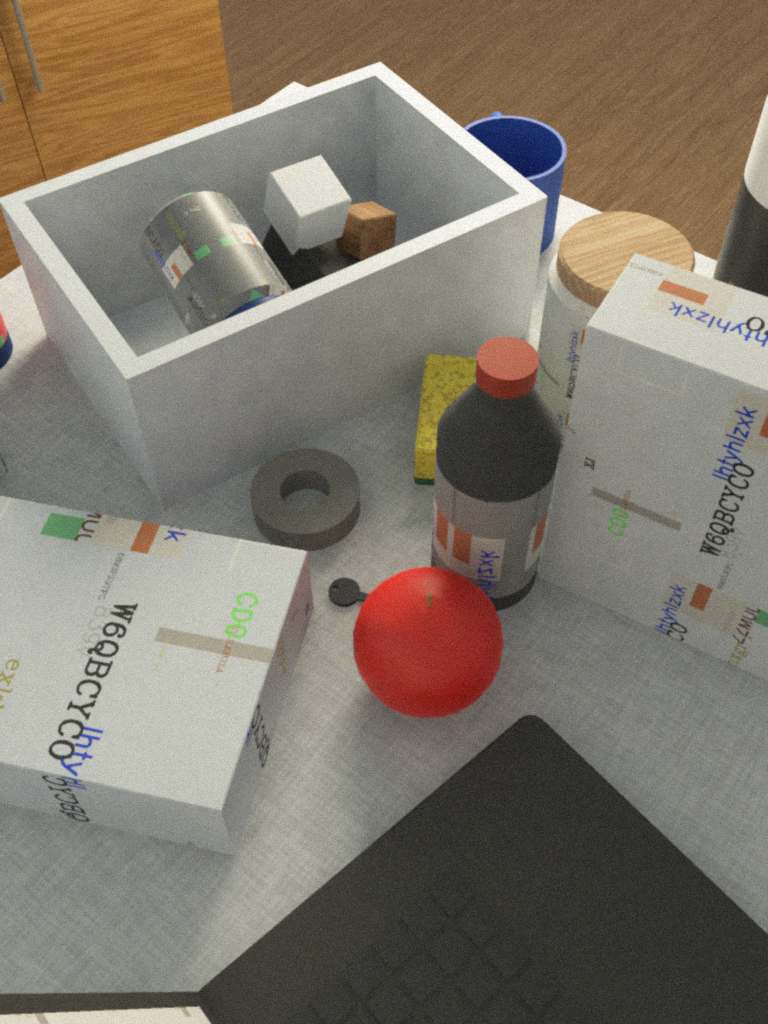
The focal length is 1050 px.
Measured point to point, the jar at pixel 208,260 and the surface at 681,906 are forty-five centimetres apart.
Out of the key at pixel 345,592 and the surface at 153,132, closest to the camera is the key at pixel 345,592.
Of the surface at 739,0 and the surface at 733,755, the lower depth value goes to the surface at 733,755.
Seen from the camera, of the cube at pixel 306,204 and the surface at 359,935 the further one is the cube at pixel 306,204.
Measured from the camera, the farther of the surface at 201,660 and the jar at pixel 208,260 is the jar at pixel 208,260.
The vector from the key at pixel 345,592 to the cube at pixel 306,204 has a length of twenty-six centimetres.
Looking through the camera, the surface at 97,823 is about fifty-five centimetres away.
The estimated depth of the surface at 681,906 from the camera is fifty-one centimetres.
